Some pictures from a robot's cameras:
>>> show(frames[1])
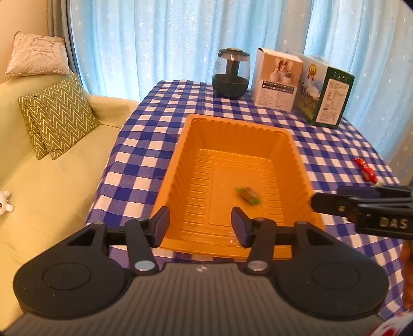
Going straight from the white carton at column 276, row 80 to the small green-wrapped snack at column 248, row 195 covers 42.5 cm.
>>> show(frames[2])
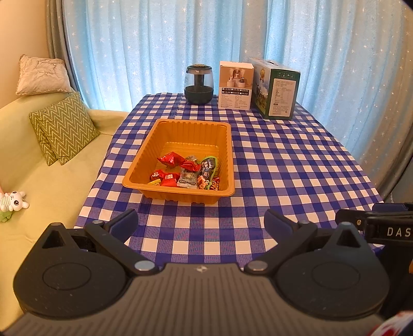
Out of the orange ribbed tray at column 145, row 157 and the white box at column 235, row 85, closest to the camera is the orange ribbed tray.
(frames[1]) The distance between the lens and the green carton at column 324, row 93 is 46.4 cm.
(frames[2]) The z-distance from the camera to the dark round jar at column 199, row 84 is 76.5 cm.
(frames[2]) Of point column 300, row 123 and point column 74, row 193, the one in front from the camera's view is point column 300, row 123.
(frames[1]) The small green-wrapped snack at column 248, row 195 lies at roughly 30.1 cm from the camera.
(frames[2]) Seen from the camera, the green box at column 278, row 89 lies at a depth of 63.3 cm.
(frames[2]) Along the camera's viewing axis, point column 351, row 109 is 82.8 cm out.
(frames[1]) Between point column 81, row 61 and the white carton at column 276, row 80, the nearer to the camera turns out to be the white carton at column 276, row 80.
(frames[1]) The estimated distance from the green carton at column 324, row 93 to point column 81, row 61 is 136.5 cm.
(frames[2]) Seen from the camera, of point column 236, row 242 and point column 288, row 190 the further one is point column 288, row 190.
